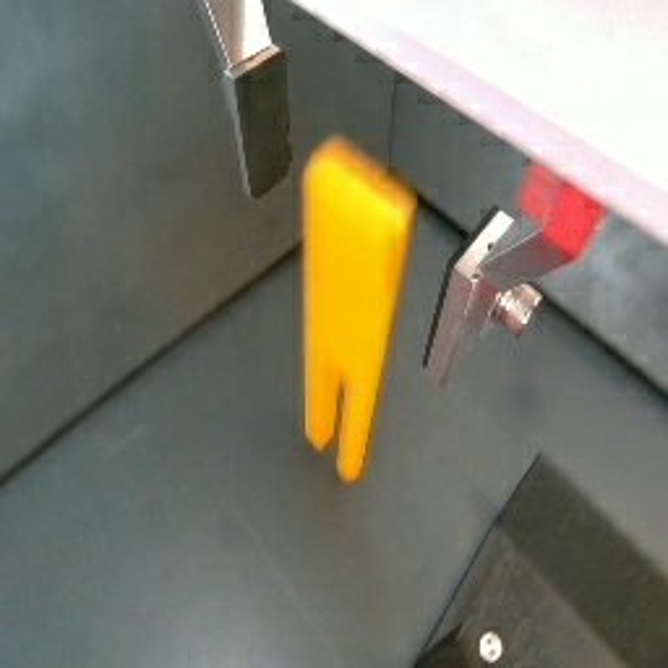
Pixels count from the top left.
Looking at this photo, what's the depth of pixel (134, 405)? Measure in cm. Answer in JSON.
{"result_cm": 26.3}
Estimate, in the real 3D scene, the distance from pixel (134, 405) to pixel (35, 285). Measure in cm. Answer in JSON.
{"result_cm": 7.7}
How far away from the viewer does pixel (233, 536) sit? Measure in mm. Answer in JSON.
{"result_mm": 228}
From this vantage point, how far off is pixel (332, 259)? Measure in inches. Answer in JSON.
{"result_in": 6.1}
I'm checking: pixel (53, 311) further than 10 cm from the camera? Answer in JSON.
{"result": true}
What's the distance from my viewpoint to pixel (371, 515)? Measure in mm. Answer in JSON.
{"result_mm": 238}
